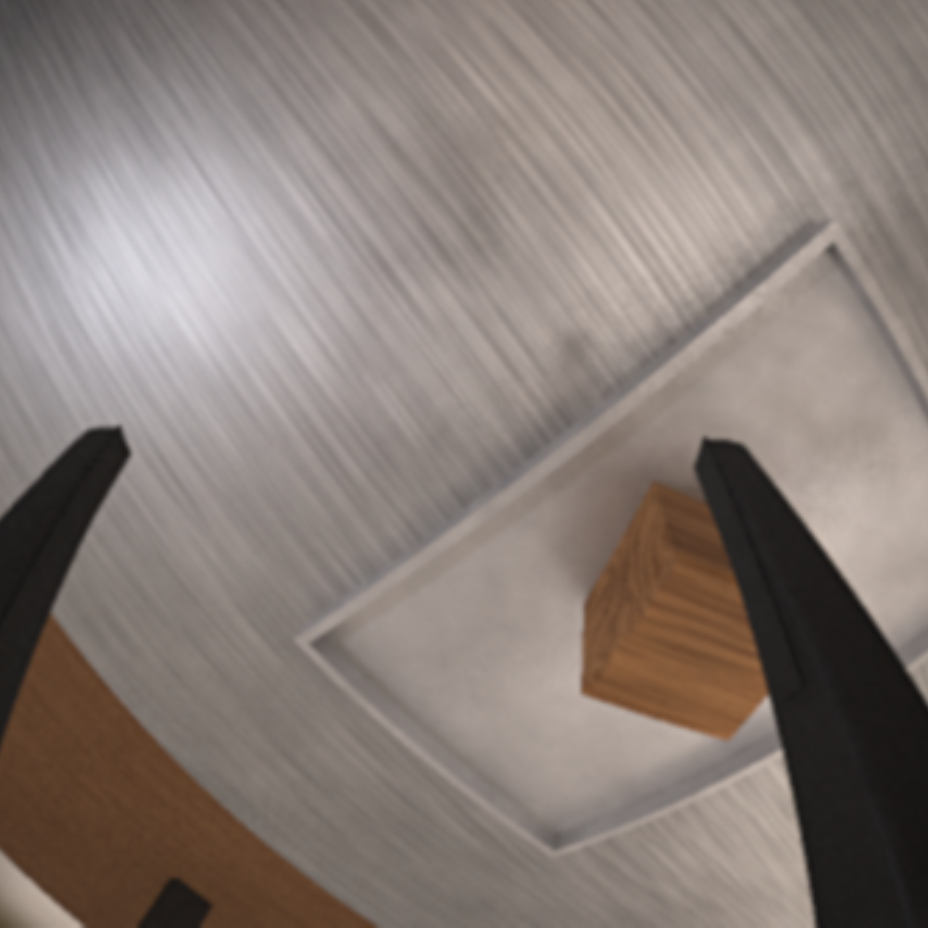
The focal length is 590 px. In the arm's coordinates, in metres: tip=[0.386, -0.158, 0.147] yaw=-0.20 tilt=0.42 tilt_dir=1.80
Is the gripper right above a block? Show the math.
Block: pixel (670, 623)
Going straight down, the gripper lands at: (491, 350)
Gap right in the image ≈ 0.054 m
Gap up in the image ≈ -0.056 m
Image right, in the arm's axes = (cos(yaw), sin(yaw)) = (cos(-0.20), sin(-0.20)) = (0.980, -0.199)
Image up, in the arm's axes = (-sin(yaw), cos(yaw)) = (0.199, 0.980)
Move = gap right × image right + gap up × image up = 0.054 × (0.980, -0.199) + (-0.056) × (0.199, 0.980) = (0.042, -0.066) m
New position = tip + move = (0.386, -0.158) + (0.042, -0.066) = (0.428, -0.224) m
Distance to move = √(0.042² + (-0.066)²) = 0.078 m
Lined up (within 0.02 m)? 0.078 ≥ 0.02, so no
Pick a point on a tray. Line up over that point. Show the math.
Tray: pixel (534, 565)
Going straight down, the gripper lands at: (491, 350)
Gap right in the image ≈ 0.017 m
Gap up in the image ≈ -0.070 m
Image right, in the arm's axes = (cos(yaw), sin(yaw)) = (cos(-0.20), sin(-0.20)) = (0.980, -0.199)
Image up, in the arm's axes = (-sin(yaw), cos(yaw)) = (0.199, 0.980)
Move = gap right × image right + gap up × image up = 0.017 × (0.980, -0.199) + (-0.070) × (0.199, 0.980) = (0.003, -0.072) m
New position = tip + move = (0.386, -0.158) + (0.003, -0.072) = (0.389, -0.230) m
Distance to move = √(0.003² + (-0.072)²) = 0.072 m
Lined up before moving (within 0.02 m)? 0.072 ≥ 0.02, so no
